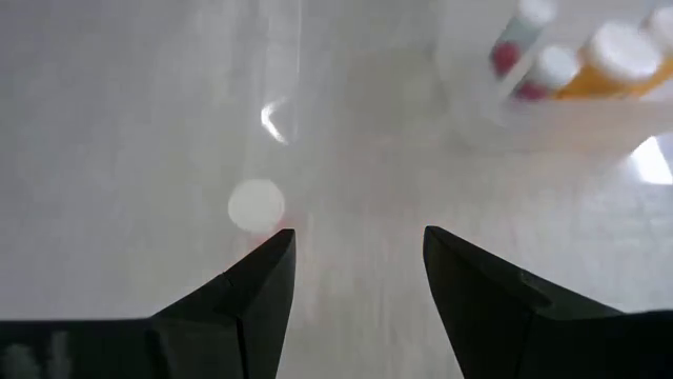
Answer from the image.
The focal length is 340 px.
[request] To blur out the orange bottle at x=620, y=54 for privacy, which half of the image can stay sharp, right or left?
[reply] Left.
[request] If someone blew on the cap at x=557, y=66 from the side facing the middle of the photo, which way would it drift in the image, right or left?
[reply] Right.
